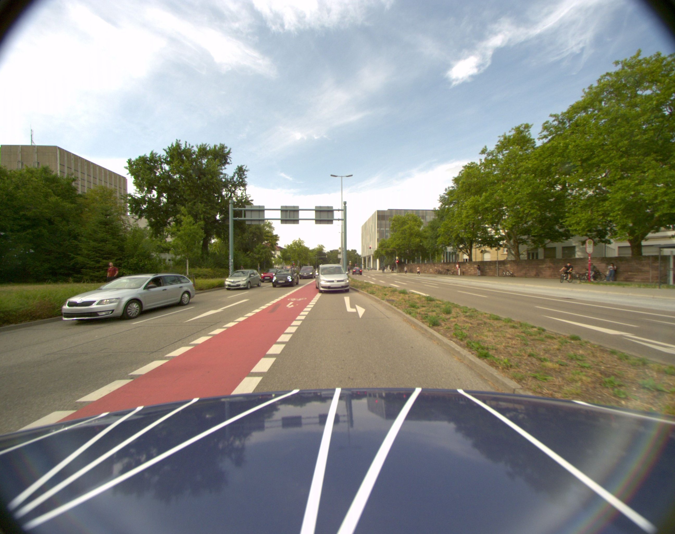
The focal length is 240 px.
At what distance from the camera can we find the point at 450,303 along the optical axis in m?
10.2

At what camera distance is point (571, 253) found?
33.5 m

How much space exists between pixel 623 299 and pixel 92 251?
121 feet

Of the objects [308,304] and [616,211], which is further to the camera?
[616,211]

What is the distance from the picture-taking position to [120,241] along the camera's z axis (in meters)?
21.6

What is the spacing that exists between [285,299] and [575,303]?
47.1 ft

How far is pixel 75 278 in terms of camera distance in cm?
2131

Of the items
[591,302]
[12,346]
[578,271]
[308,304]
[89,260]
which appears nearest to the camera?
[12,346]

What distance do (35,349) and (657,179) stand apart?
2919 centimetres

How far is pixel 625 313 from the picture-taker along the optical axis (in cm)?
885

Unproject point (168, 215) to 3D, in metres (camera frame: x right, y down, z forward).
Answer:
(-20.76, -6.55, 28.80)

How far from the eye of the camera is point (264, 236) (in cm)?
4825

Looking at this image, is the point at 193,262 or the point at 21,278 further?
the point at 193,262

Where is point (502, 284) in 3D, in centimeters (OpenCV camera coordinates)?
(1549, 137, 2240)

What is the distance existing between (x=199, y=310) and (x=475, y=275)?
37427 millimetres

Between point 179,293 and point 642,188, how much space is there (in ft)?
90.3

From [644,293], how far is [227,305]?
73.1 feet

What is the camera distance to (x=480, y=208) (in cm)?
2521

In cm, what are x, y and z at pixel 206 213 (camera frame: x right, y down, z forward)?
(-1576, -664, 2816)

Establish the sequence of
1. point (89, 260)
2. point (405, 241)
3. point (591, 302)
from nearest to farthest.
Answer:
point (591, 302), point (89, 260), point (405, 241)

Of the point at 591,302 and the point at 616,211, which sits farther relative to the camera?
the point at 616,211

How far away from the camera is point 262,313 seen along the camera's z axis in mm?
8861

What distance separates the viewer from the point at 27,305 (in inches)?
292
